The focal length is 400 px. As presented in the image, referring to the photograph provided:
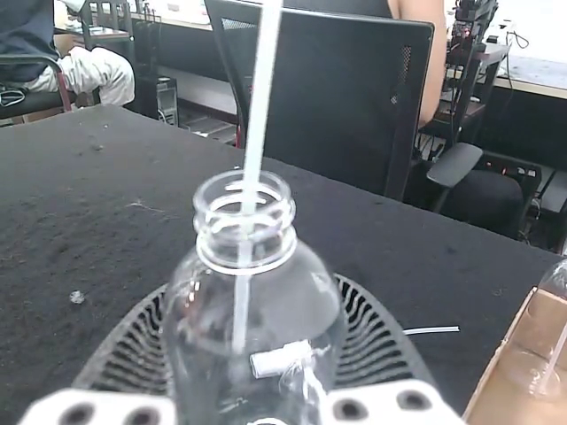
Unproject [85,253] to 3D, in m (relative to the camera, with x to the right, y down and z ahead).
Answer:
(-0.193, 0.045, 0.406)

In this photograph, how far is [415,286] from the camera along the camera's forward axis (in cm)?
38.2

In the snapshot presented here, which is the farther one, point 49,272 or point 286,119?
point 286,119

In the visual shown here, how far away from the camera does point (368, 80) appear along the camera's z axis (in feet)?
2.288

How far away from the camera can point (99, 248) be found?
0.414m

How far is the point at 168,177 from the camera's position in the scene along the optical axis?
544 mm

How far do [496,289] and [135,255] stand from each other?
0.353 m

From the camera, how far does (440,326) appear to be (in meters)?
0.344

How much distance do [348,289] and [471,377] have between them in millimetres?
250

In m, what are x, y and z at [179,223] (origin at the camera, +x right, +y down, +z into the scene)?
(-0.112, 0.017, 0.458)

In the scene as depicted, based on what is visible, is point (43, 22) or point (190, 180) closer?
point (190, 180)

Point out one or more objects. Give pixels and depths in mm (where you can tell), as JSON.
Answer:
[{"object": "box", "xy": [518, 373], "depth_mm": 301}, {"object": "clear bottle", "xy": [252, 302]}, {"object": "short loose tube", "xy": [431, 330], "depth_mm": 337}]

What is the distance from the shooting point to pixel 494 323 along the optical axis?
13.79 inches

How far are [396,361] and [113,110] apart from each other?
757 mm

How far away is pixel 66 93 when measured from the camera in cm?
166.5

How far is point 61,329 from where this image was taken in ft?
1.069

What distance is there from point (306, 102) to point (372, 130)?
142mm

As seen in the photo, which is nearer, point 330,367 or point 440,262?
point 330,367
